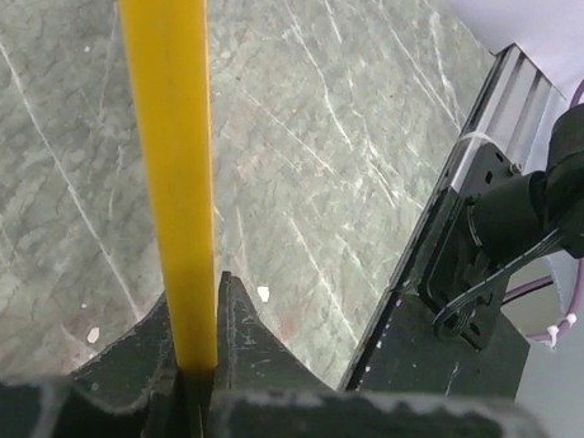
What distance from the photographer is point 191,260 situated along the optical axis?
6.4 cm

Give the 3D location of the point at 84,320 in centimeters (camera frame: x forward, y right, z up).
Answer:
(26.4, -10.4, -5.1)

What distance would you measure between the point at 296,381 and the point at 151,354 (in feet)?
0.08

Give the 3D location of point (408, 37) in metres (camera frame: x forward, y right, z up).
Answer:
(0.533, 0.108, 0.172)

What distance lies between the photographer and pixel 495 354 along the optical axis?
0.43m

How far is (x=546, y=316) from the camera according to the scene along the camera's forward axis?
0.49 metres

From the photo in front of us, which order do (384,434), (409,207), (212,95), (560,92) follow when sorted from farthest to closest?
(560,92) → (409,207) → (212,95) → (384,434)

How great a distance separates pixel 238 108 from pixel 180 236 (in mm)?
326

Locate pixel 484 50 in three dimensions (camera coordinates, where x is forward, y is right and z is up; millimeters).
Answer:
(615, 206, 182)

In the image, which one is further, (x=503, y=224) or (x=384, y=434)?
(x=503, y=224)

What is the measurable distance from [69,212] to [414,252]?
0.839 feet

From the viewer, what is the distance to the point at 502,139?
0.56 metres

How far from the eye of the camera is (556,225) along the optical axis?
1.267ft

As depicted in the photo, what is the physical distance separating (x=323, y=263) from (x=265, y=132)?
9.8cm

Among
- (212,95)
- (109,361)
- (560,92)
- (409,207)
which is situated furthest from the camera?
(560,92)

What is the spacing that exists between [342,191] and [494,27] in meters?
0.36

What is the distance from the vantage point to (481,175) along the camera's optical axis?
500 mm

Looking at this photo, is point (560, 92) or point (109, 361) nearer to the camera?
point (109, 361)

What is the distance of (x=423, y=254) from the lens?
16.78 inches

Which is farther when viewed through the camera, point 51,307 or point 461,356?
point 461,356

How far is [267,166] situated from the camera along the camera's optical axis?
37.1 centimetres

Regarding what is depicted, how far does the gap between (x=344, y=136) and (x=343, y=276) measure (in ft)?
0.38

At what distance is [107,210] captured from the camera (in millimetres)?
291
